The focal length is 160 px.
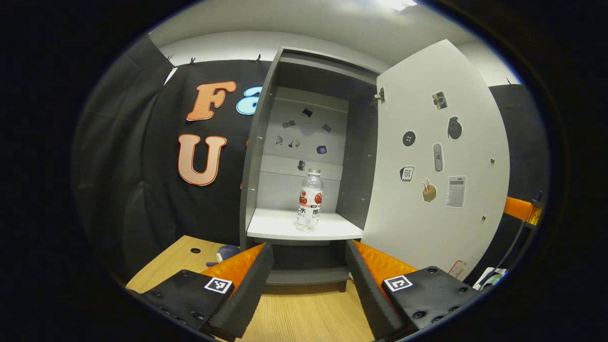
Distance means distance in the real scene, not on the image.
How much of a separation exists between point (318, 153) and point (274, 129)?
0.791 ft

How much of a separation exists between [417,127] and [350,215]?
0.425m

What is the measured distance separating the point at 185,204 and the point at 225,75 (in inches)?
38.79

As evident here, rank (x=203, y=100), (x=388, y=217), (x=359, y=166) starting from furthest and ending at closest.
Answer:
(x=203, y=100) → (x=359, y=166) → (x=388, y=217)

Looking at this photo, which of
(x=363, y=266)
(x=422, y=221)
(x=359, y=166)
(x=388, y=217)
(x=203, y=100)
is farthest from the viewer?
(x=203, y=100)

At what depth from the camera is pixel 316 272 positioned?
1.433 feet

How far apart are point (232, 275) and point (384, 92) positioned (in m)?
0.601

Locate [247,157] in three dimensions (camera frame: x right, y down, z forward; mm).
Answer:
(-136, -36, 366)

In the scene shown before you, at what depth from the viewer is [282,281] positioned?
0.374 meters

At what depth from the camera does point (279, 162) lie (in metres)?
0.685

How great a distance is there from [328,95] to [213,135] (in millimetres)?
677

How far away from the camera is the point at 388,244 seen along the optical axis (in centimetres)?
32.7

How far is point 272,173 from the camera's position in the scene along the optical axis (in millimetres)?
679

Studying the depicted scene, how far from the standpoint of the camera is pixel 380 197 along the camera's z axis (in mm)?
413

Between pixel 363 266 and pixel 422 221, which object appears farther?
pixel 422 221

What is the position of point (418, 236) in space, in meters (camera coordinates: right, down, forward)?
(0.245, 0.160, 0.250)

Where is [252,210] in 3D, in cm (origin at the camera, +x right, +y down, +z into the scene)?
(-16.9, 14.4, 48.5)

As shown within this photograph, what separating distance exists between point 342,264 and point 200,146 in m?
0.977

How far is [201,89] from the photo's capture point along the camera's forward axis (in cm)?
76.1

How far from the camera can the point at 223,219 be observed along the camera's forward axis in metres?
0.804

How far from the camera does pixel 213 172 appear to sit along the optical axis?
0.796m

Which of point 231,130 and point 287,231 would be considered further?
point 231,130
